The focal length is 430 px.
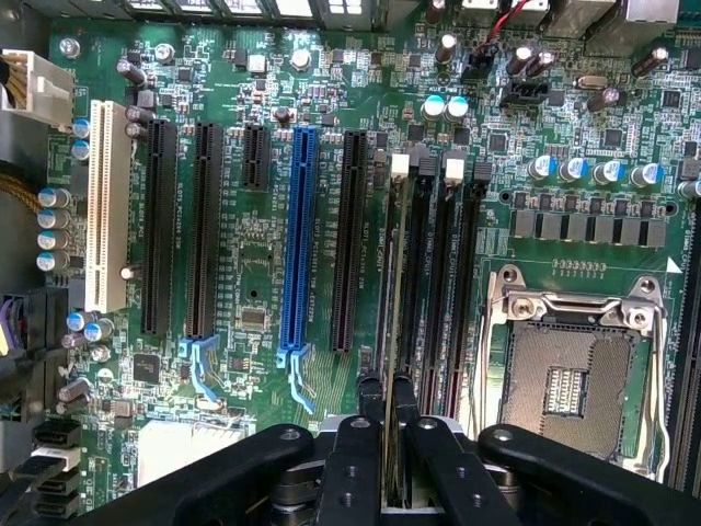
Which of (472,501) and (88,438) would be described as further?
(88,438)

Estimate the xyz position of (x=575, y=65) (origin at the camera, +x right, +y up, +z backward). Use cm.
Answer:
(9.1, 8.2, -17.2)

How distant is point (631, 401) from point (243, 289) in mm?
172

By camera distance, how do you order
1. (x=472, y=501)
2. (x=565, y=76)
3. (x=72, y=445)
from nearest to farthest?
(x=472, y=501) < (x=565, y=76) < (x=72, y=445)

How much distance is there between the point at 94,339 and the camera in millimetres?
185

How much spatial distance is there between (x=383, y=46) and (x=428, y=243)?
0.08 metres

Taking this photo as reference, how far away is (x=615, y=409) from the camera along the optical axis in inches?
7.06

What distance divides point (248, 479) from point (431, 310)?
0.361ft

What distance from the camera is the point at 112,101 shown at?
0.17 meters

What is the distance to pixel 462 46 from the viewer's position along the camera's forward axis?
174 mm

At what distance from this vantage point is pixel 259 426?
191 mm

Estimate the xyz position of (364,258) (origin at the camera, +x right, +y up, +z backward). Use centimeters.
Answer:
(0.6, 0.4, -18.3)

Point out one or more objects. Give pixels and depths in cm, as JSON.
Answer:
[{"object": "empty processor socket", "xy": [570, 378], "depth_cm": 17.9}]

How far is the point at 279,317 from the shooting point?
187mm

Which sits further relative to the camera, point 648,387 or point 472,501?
point 648,387

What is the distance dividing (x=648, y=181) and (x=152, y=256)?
0.664 feet

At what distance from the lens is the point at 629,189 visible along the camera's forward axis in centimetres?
17.4

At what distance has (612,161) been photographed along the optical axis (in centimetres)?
16.7
